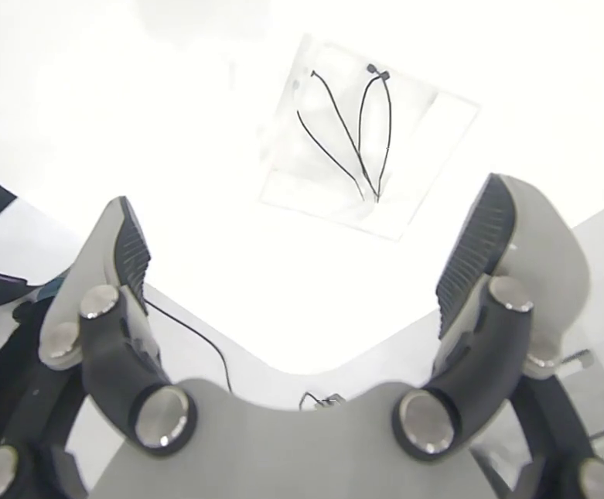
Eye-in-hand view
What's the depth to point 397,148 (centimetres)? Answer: 22.5
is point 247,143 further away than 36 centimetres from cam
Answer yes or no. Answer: No.
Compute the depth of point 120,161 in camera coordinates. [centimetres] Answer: 21.3
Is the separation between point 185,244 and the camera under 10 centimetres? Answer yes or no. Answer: No.
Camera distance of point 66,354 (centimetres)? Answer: 8.4
